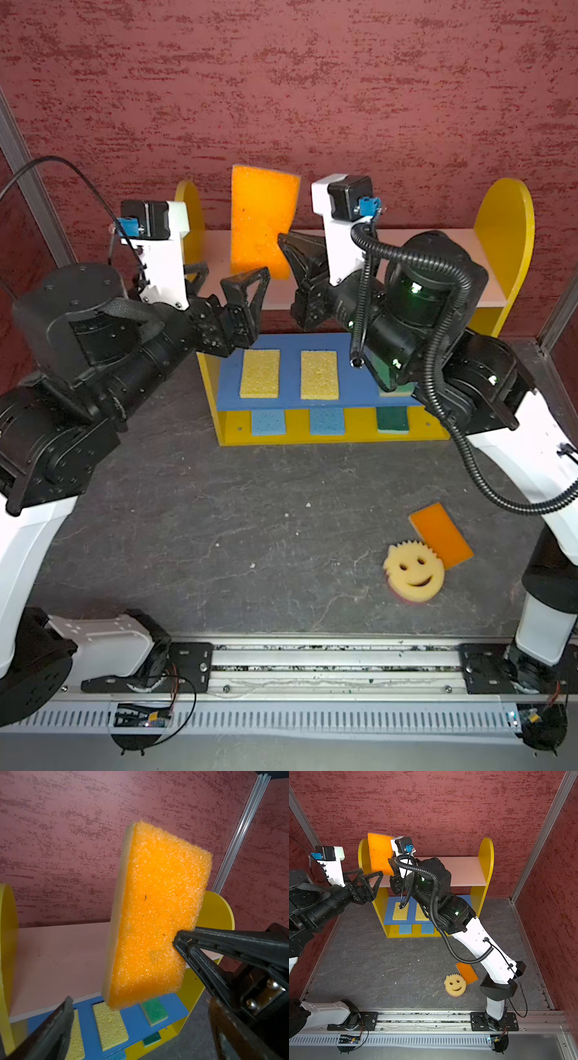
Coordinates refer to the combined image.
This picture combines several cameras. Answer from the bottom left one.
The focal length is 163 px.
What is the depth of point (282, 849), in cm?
62.7
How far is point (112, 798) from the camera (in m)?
0.456
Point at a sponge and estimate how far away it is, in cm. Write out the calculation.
Position in the image: (156, 911)
Edges: (142, 1002), (171, 833)
Apparent size = sqrt((171 - 142)**2 + (1002 - 833)**2) = 171 px
Actual size ~ 11.7 cm
Distance = focal length * actual size / apparent size = 163 * 11.7 / 171 = 11.2 cm
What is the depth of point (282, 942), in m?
0.114
